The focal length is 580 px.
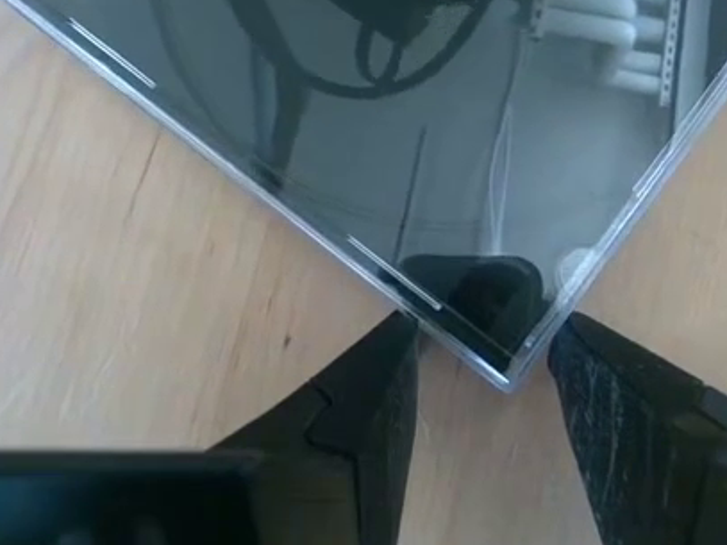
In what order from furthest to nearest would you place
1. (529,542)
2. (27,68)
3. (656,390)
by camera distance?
(27,68) > (529,542) > (656,390)

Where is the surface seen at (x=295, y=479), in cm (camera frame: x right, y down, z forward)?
(-0.5, 1.6, 4.6)

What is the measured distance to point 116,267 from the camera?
4.56 inches

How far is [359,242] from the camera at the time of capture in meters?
0.108

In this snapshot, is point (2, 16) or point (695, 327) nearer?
point (695, 327)

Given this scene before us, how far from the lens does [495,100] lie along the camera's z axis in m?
0.107

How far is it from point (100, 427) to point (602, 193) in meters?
0.102

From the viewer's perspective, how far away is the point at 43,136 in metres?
0.121

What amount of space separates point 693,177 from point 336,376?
0.249ft

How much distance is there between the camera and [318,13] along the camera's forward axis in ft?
0.371

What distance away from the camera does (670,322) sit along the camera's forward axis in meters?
0.100

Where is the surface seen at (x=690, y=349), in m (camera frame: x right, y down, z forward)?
(0.059, 0.014, 0.099)

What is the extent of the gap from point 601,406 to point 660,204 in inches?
1.71

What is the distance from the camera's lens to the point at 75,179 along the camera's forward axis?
119mm

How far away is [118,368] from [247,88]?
58mm

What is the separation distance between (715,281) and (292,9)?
96 mm

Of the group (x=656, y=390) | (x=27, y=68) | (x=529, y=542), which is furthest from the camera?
(x=27, y=68)

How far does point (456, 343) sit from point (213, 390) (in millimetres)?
45

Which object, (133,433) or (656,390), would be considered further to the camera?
(133,433)

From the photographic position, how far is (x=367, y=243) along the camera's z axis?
0.108m

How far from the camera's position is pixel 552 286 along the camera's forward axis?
10.3 cm

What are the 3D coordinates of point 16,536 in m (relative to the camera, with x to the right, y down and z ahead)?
(-0.021, 0.017, 0.039)

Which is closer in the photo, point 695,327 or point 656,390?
point 656,390
